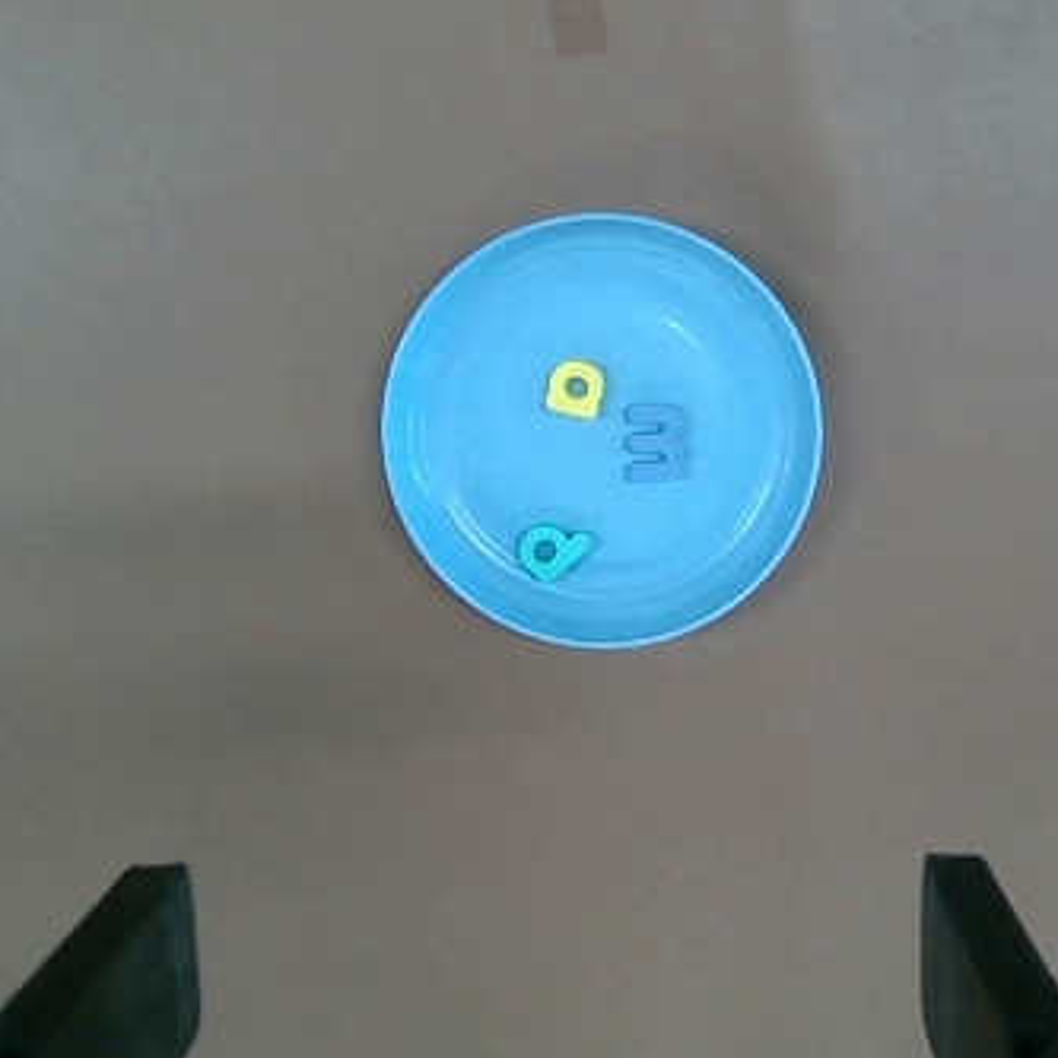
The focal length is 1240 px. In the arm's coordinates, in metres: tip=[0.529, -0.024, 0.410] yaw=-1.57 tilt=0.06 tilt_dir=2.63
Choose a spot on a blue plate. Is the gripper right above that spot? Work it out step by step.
Blue plate: at (602, 433)
Where the gripper would land: (649, 423)
Gap right in the picture ~ -0.022 m
Gap up in the picture ~ -0.004 m
Picture right, in the arm's axes = (cos(yaw), sin(yaw)) = (cos(-1.57), sin(-1.57)) = (0.001, -1.000)
Picture up, in the arm's axes = (-sin(yaw), cos(yaw)) = (1.000, 0.001)
Move = gap right * picture right + gap up * picture up = -0.022 * (0.001, -1.000) + (-0.004) * (1.000, 0.001) = (-0.004, 0.022) m
Goal = tip + move = (0.529, -0.024) + (-0.004, 0.022) = (0.525, -0.002) m
Distance to move = sqrt((-0.004)**2 + 0.022**2) = 0.022 m
Lined up (within 0.02 m)? 0.022 >= 0.02, so no
